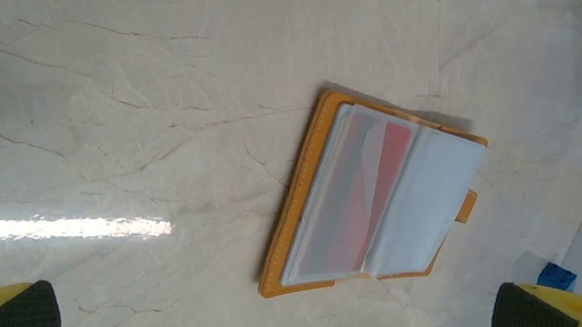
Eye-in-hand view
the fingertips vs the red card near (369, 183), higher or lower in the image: Lower.
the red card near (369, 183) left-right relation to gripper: Right.
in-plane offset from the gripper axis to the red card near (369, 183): Right 5.1 centimetres; down 5.1 centimetres.
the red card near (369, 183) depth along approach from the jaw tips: 13.2 centimetres.
